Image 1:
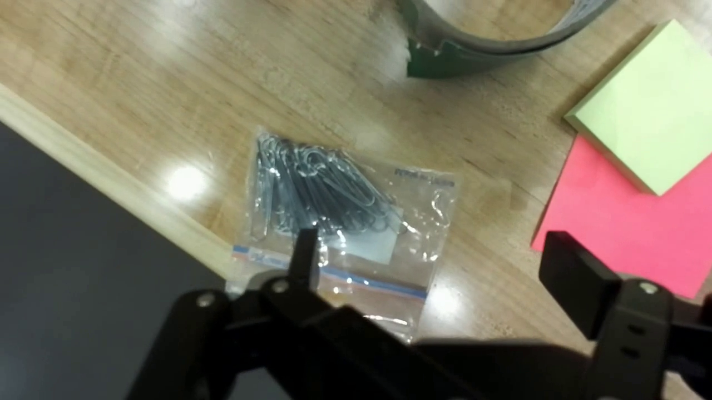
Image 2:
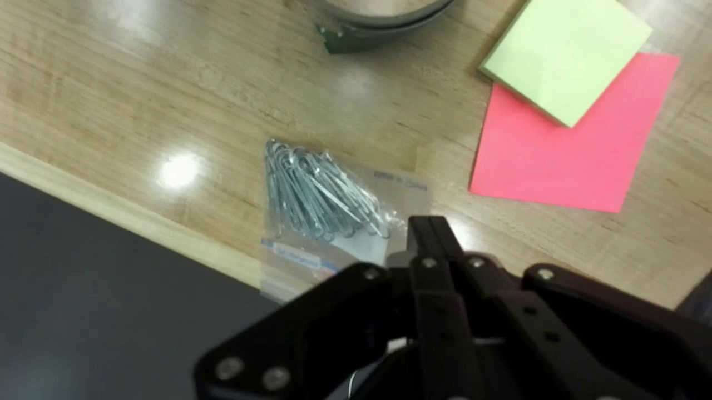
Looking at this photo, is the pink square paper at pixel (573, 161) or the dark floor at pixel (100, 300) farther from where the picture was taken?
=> The dark floor.
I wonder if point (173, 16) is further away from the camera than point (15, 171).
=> no
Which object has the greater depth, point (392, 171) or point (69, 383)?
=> That would be point (69, 383).
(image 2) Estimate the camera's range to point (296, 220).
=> Its depth is about 22.9 cm.
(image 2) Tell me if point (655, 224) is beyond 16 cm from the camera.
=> yes
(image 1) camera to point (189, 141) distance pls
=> It's 21.4 cm away.
